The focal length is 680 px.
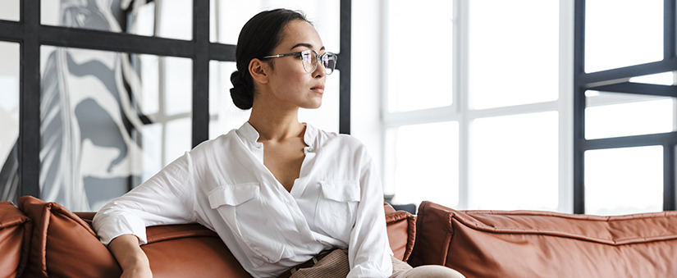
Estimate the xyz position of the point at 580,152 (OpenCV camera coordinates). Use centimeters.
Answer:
(123, 7, 343)

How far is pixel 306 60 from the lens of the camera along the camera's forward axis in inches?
68.9

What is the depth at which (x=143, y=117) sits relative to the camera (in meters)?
3.94

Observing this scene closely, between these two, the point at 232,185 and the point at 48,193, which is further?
the point at 48,193

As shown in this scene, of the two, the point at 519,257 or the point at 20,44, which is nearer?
the point at 519,257

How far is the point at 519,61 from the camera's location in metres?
5.78

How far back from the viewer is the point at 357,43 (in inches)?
287

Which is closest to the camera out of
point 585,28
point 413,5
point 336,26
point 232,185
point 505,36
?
point 232,185

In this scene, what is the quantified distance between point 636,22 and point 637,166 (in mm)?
772

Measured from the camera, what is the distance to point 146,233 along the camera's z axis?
1.58m

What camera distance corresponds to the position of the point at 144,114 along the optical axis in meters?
3.94

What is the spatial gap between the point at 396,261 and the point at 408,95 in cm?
553

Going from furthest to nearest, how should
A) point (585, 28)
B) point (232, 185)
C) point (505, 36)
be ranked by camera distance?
point (505, 36)
point (585, 28)
point (232, 185)

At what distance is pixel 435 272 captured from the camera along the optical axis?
1.32 m

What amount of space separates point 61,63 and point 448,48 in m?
3.95

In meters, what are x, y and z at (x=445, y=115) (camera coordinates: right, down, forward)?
(1.03, -0.23, 6.52)

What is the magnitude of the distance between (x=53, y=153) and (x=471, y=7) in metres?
4.04

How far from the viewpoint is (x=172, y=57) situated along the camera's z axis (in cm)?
393

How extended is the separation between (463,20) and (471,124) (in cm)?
97

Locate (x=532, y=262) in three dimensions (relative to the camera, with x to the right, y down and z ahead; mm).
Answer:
(531, 340, 1852)

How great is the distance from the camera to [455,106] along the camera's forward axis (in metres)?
6.39

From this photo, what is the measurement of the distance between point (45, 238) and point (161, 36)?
2.64 m

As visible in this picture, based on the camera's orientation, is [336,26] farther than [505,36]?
No
